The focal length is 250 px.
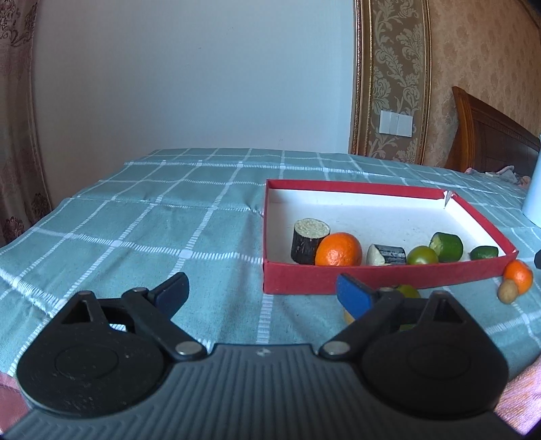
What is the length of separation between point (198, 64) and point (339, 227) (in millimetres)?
723

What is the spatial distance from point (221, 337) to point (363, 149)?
85.9 centimetres

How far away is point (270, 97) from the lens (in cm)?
78.2

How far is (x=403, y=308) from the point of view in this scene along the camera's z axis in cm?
8.3

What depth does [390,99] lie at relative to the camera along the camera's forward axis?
0.78 m

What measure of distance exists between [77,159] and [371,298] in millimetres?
1015

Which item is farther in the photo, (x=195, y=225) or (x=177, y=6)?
(x=177, y=6)

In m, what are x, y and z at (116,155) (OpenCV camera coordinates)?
(-0.525, -0.212, 0.780)

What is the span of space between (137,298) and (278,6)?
36.48 inches

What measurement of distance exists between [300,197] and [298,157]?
0.27m

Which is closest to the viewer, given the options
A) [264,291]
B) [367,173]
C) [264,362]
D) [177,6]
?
[264,362]

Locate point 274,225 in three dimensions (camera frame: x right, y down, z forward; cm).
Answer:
(1.3, 1.3, 29.1)

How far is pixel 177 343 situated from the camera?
0.06m

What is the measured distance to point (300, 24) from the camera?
26.40 inches

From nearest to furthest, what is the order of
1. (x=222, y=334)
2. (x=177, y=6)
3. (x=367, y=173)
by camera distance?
1. (x=222, y=334)
2. (x=367, y=173)
3. (x=177, y=6)

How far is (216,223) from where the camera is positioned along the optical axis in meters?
0.30

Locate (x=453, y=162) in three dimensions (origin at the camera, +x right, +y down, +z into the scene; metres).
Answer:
(0.926, -0.250, 0.947)

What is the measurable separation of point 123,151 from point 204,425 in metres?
0.93

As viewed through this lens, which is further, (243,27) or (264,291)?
(243,27)

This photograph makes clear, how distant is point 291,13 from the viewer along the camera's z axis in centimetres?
65.1

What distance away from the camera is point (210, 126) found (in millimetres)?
801

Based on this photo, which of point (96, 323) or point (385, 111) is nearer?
point (96, 323)

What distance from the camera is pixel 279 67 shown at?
29.11 inches
